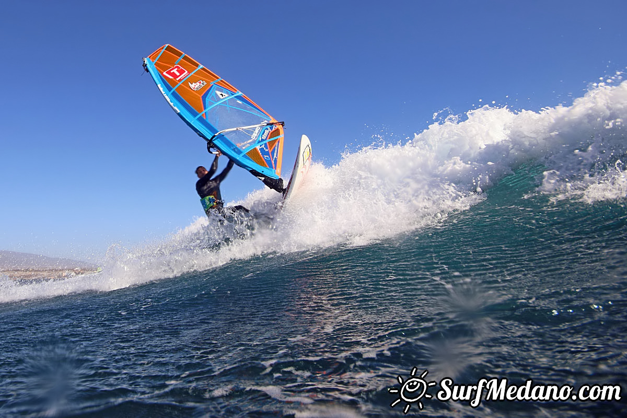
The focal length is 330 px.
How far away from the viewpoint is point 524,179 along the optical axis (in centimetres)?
586

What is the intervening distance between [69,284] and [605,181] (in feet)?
32.6

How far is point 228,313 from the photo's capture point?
3203 millimetres

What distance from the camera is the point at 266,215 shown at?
27.1 ft

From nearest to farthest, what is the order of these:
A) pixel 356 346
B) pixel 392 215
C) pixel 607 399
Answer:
1. pixel 607 399
2. pixel 356 346
3. pixel 392 215

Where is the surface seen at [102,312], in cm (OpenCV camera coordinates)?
(-266, 130, 414)

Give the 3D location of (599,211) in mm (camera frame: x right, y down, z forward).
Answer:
(3424, 34, 3934)

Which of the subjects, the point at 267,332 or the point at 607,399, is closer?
the point at 607,399

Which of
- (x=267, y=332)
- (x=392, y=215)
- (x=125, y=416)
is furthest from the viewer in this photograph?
(x=392, y=215)

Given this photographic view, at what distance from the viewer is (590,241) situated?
10.6 feet

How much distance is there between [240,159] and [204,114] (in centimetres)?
180

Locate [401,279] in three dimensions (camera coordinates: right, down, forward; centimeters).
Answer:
(91, 73, 338)

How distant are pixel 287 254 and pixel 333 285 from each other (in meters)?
2.61

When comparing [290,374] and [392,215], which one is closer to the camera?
[290,374]

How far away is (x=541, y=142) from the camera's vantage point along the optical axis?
6195 millimetres

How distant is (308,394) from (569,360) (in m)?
1.24

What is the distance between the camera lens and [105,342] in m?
2.83

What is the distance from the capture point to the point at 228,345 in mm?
2344

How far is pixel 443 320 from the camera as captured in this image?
86.7 inches

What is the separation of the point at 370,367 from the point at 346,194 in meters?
6.22

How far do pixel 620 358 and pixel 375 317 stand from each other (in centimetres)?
137

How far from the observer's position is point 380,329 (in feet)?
7.34

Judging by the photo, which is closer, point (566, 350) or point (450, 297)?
point (566, 350)
